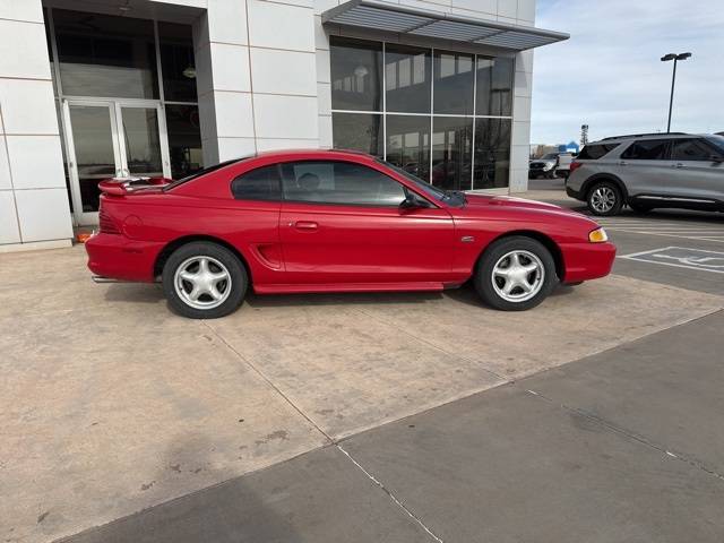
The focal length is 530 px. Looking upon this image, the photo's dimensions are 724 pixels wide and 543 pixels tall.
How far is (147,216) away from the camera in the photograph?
4.50 m

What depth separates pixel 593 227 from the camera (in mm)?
4887

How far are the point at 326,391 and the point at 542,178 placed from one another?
31.6 meters

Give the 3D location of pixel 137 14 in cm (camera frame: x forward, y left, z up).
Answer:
(955, 406, 466)

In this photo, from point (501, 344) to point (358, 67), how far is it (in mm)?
10489

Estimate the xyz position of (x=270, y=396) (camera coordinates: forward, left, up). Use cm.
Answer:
(323, 56, -77)

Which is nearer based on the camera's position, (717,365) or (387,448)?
(387,448)

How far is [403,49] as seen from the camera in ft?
44.6

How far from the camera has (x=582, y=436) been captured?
9.11 feet

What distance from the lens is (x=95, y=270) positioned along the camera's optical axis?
464cm

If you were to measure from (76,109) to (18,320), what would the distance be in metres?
6.97

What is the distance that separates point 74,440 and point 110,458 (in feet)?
1.03

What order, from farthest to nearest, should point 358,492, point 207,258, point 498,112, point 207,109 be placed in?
point 498,112 → point 207,109 → point 207,258 → point 358,492

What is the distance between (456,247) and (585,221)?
1.29m

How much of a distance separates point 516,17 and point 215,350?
579 inches

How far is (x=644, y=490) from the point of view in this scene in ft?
7.65

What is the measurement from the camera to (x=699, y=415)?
2959 millimetres

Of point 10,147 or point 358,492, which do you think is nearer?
point 358,492

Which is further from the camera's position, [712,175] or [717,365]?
[712,175]

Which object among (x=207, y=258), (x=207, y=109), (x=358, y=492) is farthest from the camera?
(x=207, y=109)

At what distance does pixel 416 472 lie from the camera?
2479 mm

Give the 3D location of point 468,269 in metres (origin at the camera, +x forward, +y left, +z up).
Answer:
(4.77, -0.97, 0.02)

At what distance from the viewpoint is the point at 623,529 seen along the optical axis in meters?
2.09
